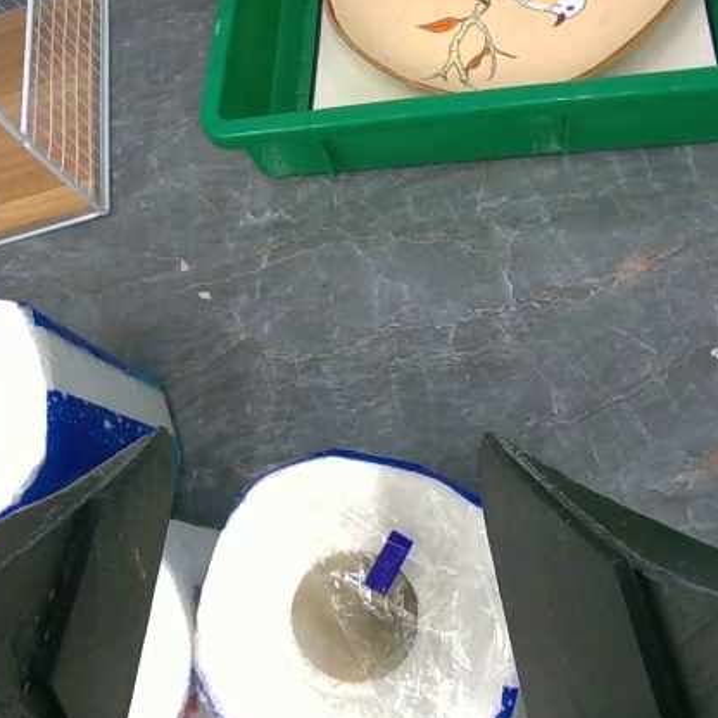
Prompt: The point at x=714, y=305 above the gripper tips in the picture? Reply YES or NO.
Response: YES.

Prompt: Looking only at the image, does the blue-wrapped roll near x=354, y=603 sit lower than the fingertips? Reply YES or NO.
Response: YES.

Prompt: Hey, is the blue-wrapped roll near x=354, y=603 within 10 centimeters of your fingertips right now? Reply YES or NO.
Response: YES.

